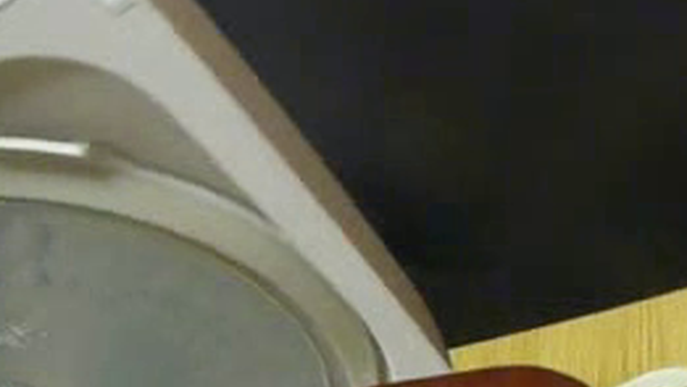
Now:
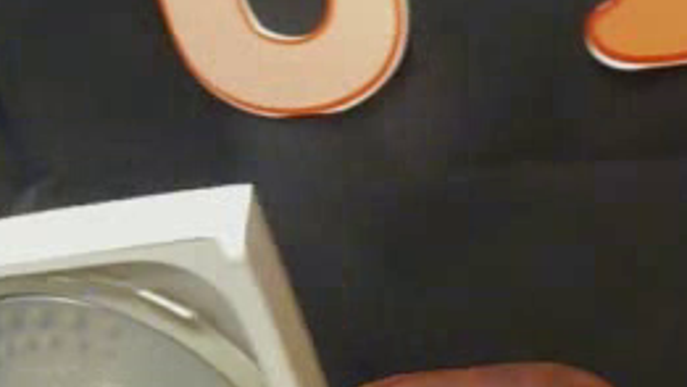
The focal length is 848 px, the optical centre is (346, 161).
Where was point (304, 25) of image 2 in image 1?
out of view
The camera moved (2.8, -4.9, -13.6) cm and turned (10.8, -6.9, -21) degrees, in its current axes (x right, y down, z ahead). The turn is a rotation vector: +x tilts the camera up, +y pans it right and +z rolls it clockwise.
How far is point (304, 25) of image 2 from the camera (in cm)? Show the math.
Same point in image 1: out of view, so can't triangulate
Depth: about 64.2 cm
